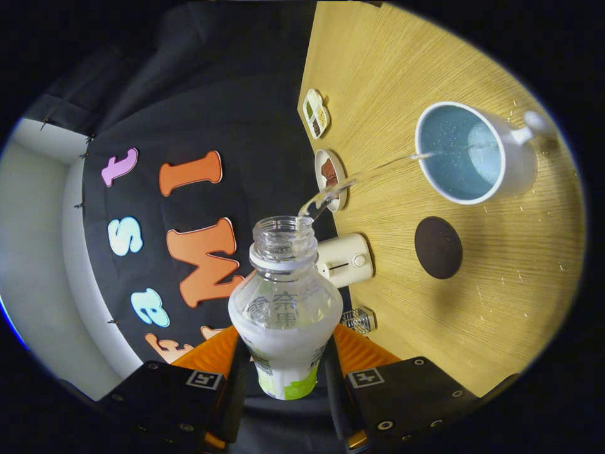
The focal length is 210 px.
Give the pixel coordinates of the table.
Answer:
(483, 302)

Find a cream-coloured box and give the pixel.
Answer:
(345, 260)

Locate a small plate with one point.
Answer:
(329,171)

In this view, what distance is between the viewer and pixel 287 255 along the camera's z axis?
0.09 m

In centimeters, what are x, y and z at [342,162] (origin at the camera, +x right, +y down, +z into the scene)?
(10.0, -17.9, 47.8)

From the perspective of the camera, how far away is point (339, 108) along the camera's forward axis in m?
0.39

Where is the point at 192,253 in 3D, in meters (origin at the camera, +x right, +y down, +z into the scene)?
(-0.409, 0.112, 0.688)

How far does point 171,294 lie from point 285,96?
1097 millimetres

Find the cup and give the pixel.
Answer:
[472, 154]

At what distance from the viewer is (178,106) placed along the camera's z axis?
0.70 meters

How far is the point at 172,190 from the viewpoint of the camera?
2.286 feet

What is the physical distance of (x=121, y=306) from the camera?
64.6cm

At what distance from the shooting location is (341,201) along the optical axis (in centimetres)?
53.1

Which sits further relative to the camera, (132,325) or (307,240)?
(132,325)

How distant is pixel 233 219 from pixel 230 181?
0.542 feet

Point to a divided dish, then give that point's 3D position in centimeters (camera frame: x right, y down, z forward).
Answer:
(316, 112), at (4.6, -36.6, 49.3)

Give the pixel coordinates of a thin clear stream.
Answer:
[369,174]

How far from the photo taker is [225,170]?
0.72 metres

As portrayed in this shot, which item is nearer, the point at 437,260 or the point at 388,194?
the point at 437,260

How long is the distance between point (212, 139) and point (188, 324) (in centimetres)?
90.3

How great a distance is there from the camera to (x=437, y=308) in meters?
0.25

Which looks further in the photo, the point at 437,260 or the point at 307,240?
the point at 437,260

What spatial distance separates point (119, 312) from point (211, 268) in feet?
2.19
